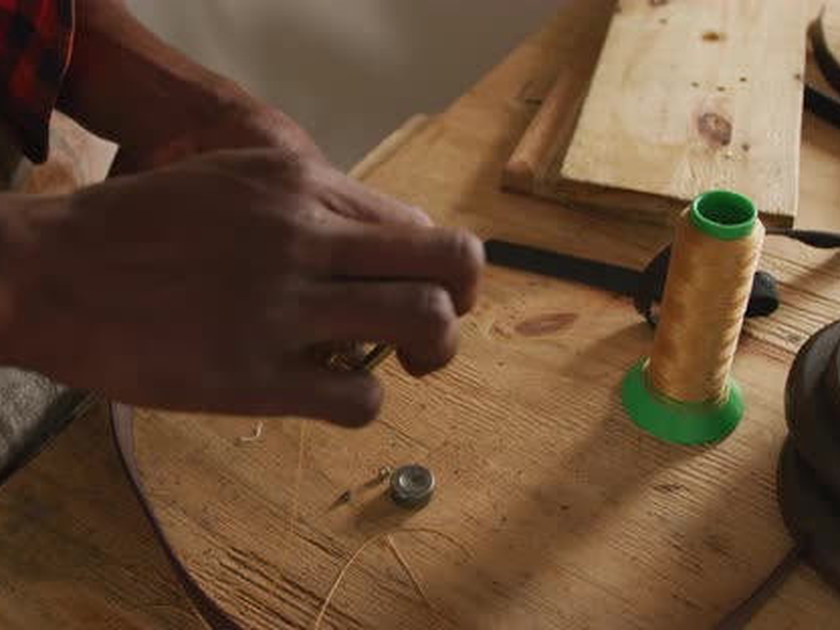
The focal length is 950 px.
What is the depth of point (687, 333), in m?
0.61
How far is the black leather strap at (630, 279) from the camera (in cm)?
75.6
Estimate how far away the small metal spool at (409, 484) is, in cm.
61.0
